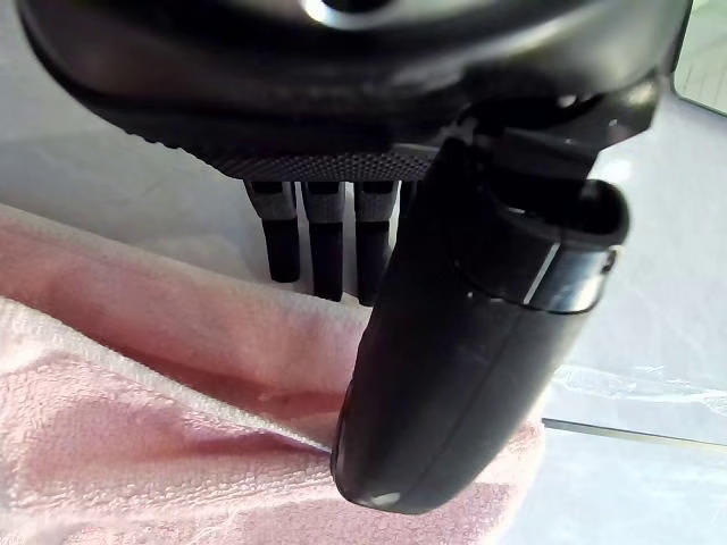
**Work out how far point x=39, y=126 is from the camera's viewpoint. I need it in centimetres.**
17.1 centimetres

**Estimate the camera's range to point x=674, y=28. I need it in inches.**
1.8 inches

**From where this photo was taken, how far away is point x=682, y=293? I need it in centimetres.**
24.4 centimetres

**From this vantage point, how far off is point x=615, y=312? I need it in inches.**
9.3 inches

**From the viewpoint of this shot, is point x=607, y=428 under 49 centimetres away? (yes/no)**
yes

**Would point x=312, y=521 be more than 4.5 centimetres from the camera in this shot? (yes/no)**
yes

